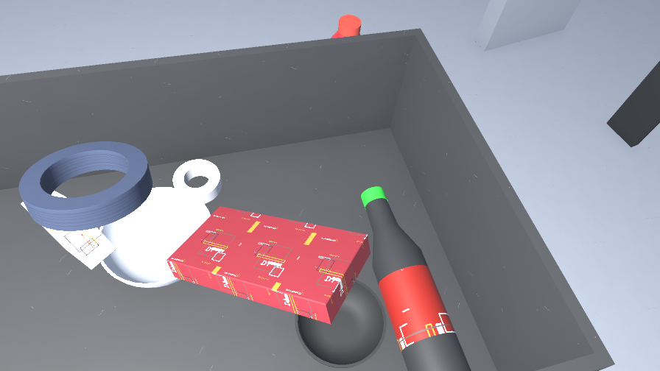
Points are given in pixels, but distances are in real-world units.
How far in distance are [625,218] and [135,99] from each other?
6.067 feet

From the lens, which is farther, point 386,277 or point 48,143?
point 48,143

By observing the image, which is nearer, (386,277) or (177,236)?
(386,277)

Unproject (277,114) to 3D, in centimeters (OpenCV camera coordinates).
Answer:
(-6.8, -9.2, 59.3)

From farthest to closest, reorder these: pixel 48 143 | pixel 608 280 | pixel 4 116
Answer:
1. pixel 608 280
2. pixel 48 143
3. pixel 4 116

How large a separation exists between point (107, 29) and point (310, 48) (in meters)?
1.993

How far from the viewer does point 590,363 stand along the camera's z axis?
0.340 m

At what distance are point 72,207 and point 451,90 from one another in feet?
1.266

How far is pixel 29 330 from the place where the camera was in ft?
1.582

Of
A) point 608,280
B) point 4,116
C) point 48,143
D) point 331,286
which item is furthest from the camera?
point 608,280

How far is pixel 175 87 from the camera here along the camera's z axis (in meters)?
0.514

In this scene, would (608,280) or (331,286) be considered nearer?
(331,286)

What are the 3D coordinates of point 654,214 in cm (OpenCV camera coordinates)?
(126.2, 11.3, 177.3)

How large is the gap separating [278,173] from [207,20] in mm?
1862

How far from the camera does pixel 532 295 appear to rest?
40.8 cm

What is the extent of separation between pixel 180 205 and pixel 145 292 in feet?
0.352

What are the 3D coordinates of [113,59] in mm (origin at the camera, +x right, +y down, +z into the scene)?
(-960, -558, 2024)

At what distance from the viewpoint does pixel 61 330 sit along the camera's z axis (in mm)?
485

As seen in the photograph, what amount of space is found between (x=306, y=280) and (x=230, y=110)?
0.868ft

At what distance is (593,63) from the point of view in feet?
7.425

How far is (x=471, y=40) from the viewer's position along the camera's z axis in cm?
229.2

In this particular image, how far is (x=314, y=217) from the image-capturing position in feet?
1.920

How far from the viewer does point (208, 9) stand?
227.5 centimetres
